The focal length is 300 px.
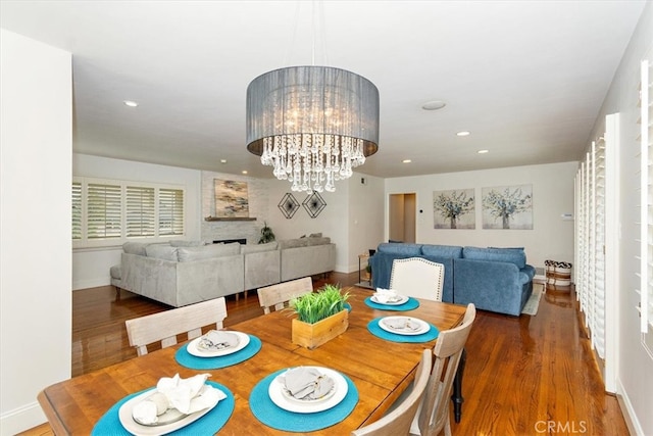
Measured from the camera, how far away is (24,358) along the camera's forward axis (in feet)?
6.17

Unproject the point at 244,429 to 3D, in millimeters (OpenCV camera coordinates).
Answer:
(-231, 594, 852)

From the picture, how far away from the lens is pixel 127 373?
1157 mm

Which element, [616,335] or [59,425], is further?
[616,335]

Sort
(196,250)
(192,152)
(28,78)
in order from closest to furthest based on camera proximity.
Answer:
(28,78), (196,250), (192,152)

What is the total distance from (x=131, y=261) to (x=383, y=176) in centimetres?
582

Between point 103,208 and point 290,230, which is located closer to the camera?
point 103,208

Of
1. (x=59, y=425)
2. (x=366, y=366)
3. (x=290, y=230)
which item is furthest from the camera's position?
(x=290, y=230)

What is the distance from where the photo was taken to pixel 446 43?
6.37ft

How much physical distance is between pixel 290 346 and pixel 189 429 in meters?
0.60

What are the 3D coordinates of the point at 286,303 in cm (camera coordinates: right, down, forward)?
(-31, 67, 237)

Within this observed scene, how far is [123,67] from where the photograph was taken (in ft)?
7.54

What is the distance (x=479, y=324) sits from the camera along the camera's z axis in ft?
12.0

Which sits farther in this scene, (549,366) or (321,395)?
(549,366)

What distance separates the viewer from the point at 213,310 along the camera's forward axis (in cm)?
169

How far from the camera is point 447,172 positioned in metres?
7.26

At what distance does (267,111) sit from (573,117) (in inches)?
142

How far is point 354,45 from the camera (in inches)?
77.8

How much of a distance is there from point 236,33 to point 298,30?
39 cm

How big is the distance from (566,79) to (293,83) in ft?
7.75

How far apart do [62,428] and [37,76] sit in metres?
2.18

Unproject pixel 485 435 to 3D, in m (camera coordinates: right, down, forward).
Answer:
(0.94, 1.28, 1.79)

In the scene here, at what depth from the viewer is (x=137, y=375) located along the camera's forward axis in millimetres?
1146
